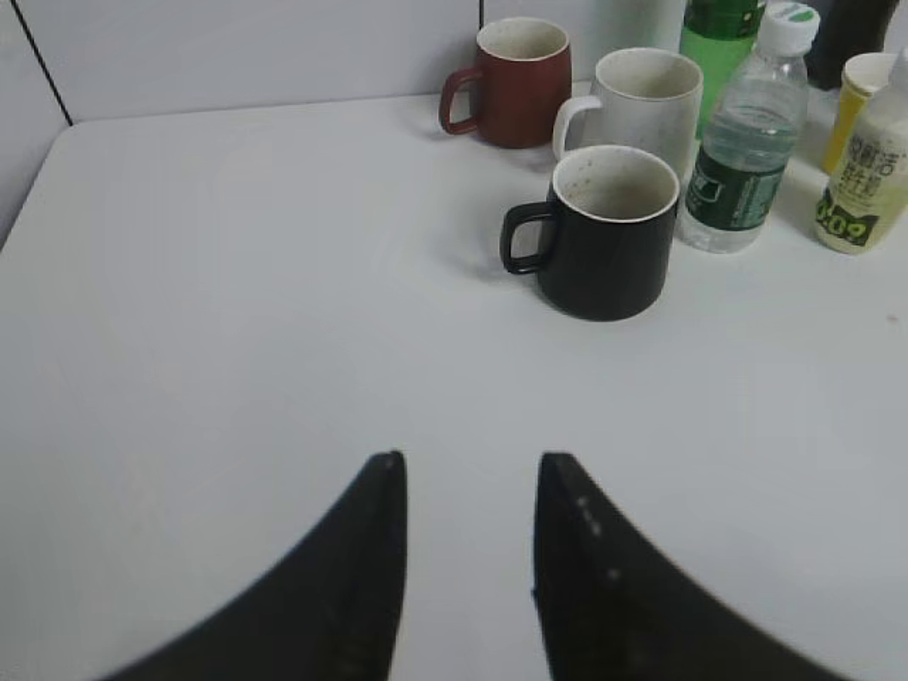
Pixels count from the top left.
width (the cup at (x=598, y=263)) (cm): 11
distance from the cup at (x=598, y=263) to the handle at (x=458, y=78) (cm): 23
deeper of the handle at (x=458, y=78) and the cup at (x=598, y=263): handle
